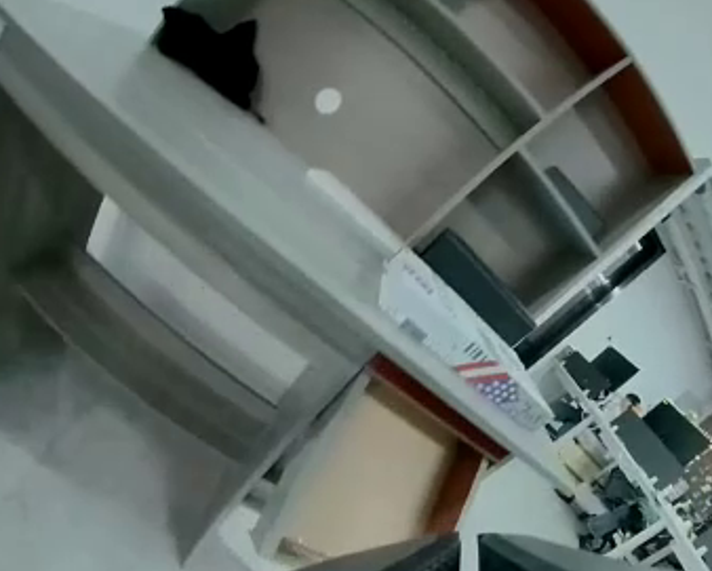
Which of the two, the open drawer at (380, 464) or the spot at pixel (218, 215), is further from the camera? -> the open drawer at (380, 464)
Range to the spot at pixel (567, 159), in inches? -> about 22.1 in
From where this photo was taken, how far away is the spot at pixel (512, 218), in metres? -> about 0.611 m
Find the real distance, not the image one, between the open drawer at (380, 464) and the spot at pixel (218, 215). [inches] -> about 11.1 in
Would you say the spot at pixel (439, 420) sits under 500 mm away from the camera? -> yes
